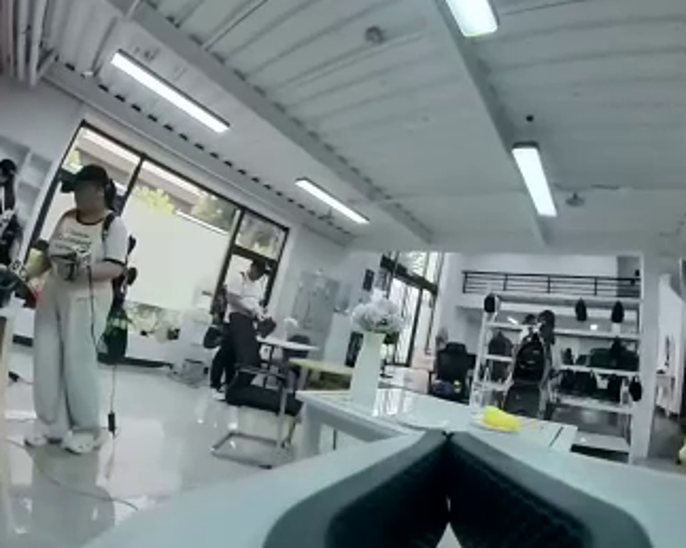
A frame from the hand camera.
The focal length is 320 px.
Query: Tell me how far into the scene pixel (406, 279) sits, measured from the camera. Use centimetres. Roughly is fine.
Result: Approx. 587 centimetres
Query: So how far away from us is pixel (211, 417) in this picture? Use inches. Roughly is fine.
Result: Approx. 120 inches
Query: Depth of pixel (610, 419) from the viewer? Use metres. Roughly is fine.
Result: Approx. 3.32 metres
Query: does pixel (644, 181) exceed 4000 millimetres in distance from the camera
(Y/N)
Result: N
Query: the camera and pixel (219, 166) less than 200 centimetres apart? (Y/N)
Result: N
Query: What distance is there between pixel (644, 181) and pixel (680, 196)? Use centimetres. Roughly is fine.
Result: Approx. 56 centimetres
